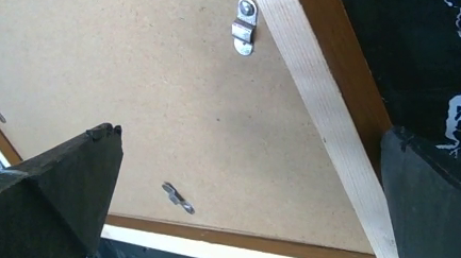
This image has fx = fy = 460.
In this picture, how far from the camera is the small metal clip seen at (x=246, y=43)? Around 16.1 cm.
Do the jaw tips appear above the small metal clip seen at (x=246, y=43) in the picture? No.
